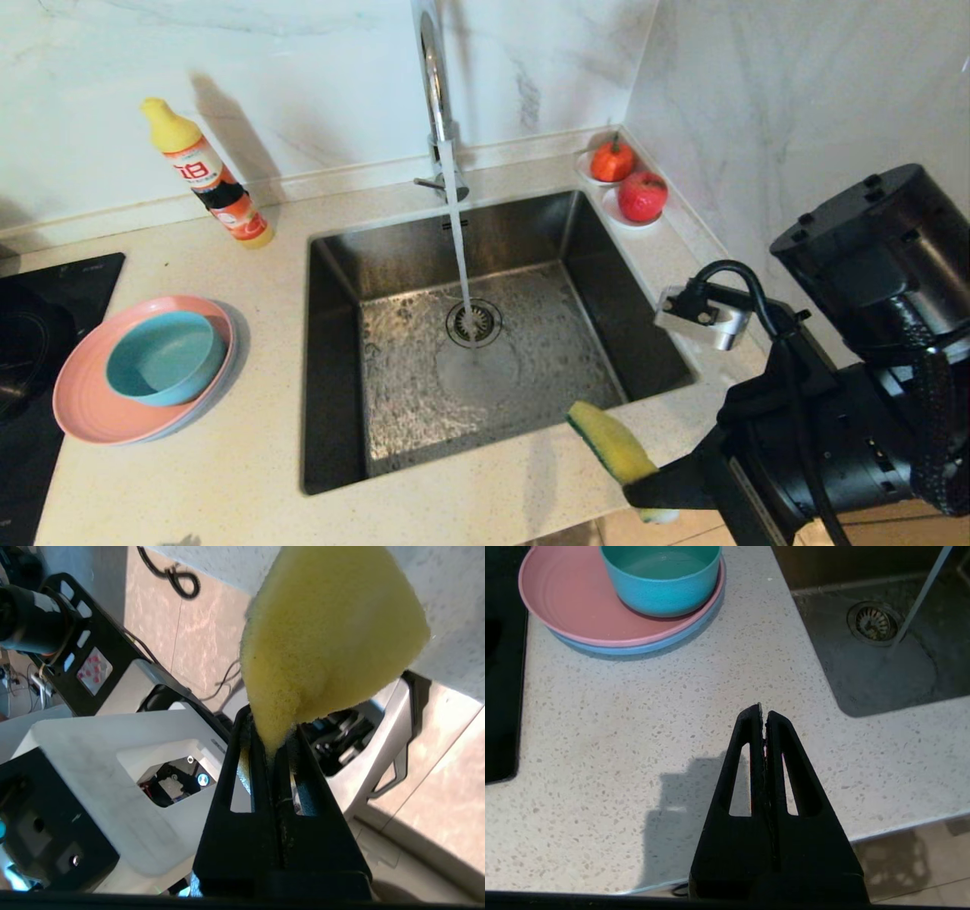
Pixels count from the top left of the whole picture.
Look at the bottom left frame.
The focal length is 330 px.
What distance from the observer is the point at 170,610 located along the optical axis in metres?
1.635

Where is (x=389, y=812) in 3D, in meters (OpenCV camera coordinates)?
(0.579, 0.335, 1.292)

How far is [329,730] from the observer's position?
1.049 m

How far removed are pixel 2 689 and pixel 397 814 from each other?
373.9 cm

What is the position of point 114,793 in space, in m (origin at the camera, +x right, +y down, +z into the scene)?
(-0.090, 0.047, 0.228)

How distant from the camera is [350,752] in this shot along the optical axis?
3.595 ft

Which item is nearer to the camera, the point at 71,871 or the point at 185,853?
the point at 71,871

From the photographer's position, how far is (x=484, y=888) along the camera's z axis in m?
1.185

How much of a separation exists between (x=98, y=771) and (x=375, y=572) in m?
0.212

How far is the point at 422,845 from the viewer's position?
49.69 inches

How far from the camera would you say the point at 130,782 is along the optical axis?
24.9cm

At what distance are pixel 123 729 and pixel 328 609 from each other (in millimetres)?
243

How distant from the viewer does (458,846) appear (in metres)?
1.187

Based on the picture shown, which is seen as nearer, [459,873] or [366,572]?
[366,572]

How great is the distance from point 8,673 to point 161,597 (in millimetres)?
2493

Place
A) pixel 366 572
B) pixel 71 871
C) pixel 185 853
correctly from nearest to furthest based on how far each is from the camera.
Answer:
1. pixel 366 572
2. pixel 71 871
3. pixel 185 853

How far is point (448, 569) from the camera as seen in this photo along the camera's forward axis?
219 mm
